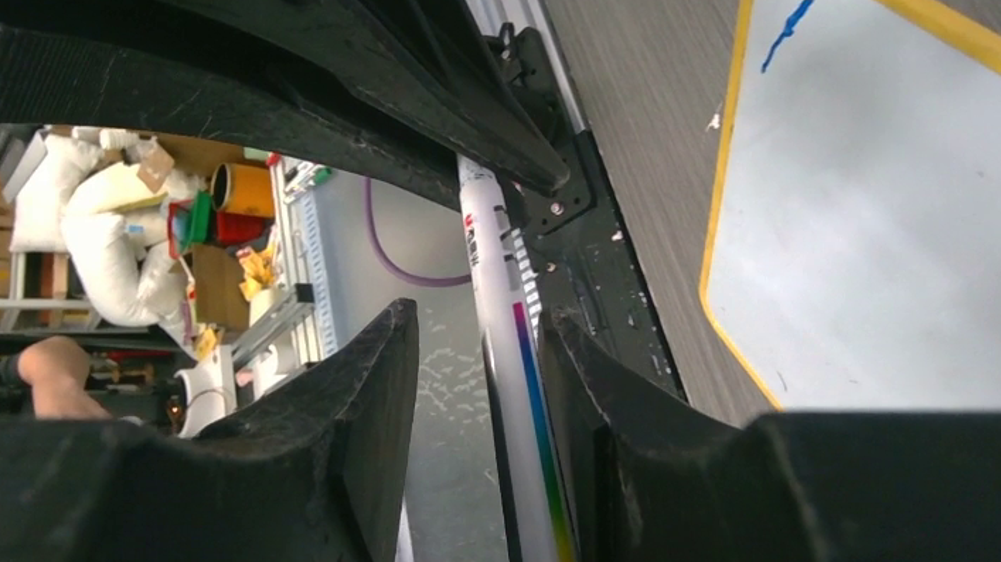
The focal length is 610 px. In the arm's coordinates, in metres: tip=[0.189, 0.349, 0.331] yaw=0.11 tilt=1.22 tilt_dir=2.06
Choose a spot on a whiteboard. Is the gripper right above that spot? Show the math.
Whiteboard: at (899, 272)
Going straight down, the gripper lands at: (802, 332)
Error right in the image ≈ 0.058 m
Error up in the image ≈ 0.019 m
Image right, in the arm's axes = (cos(yaw), sin(yaw)) = (cos(0.11), sin(0.11)) = (0.994, 0.110)
Image up, in the arm's axes = (-sin(yaw), cos(yaw)) = (-0.110, 0.994)
Move = error right · image right + error up · image up = 0.058 · (0.994, 0.110) + 0.019 · (-0.110, 0.994) = (0.056, 0.025) m
Target = tip + move = (0.189, 0.349) + (0.056, 0.025) = (0.245, 0.374) m
Length of the move = √(0.056² + 0.025²) = 0.061 m
Lined up (within 0.02 m)? 0.061 ≥ 0.02, so no
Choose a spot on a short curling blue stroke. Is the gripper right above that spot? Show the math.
Short curling blue stroke: at (803, 7)
Going straight down, the gripper lands at: (802, 332)
Error right in the image ≈ 0.051 m
Error up in the image ≈ 0.105 m
Image right, in the arm's axes = (cos(yaw), sin(yaw)) = (cos(0.11), sin(0.11)) = (0.994, 0.110)
Image up, in the arm's axes = (-sin(yaw), cos(yaw)) = (-0.110, 0.994)
Move = error right · image right + error up · image up = 0.051 · (0.994, 0.110) + 0.105 · (-0.110, 0.994) = (0.039, 0.110) m
Target = tip + move = (0.189, 0.349) + (0.039, 0.110) = (0.228, 0.459) m
Length of the move = √(0.039² + 0.110²) = 0.117 m
Lined up (within 0.02 m)? 0.117 ≥ 0.02, so no
